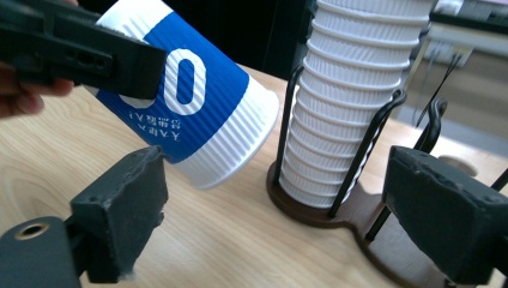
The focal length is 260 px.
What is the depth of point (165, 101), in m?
0.121
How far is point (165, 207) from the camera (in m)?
0.248
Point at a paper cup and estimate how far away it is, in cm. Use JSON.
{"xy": [209, 118], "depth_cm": 12.7}
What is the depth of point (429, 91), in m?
1.314
